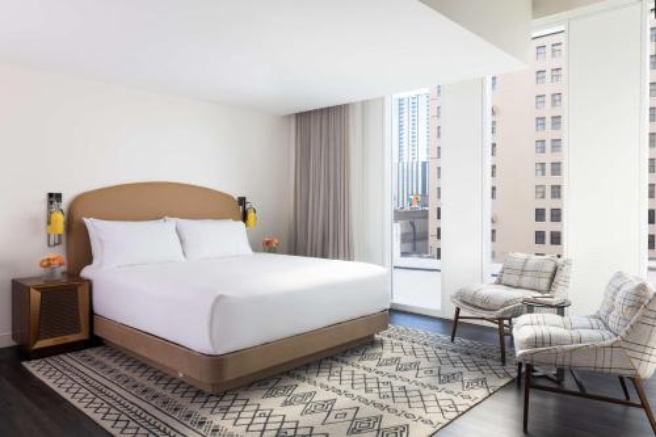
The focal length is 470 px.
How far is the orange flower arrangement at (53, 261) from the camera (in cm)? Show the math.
Opposite edges: (39, 263), (64, 259)
Physical span ≈ 19.8 cm
Span in pixels = √((64 − 39)² + (263 − 259)²) = 25 px
Depth = focal length × physical span ÷ span in pixels = 470 × 19.8 ÷ 25 = 372.2 cm
